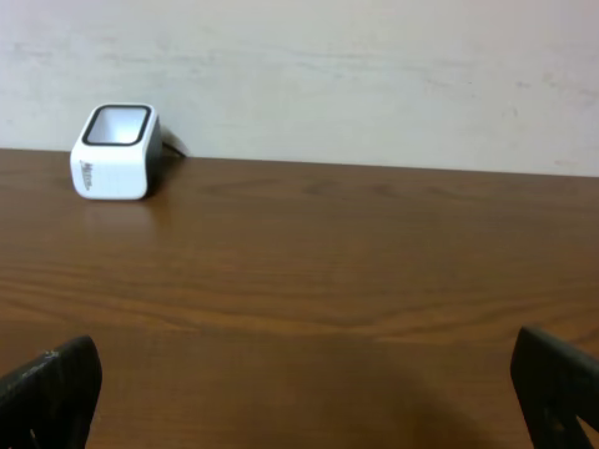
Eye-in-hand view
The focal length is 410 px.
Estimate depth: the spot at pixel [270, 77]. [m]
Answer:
0.549 m.
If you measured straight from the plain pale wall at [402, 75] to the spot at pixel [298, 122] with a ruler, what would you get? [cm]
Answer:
15.4 cm.
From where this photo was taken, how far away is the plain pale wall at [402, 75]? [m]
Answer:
0.540 m.
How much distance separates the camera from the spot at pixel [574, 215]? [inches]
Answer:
19.6 in.
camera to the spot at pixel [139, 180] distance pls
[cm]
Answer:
47.3 cm.
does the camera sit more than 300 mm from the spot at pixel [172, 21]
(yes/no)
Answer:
Yes.
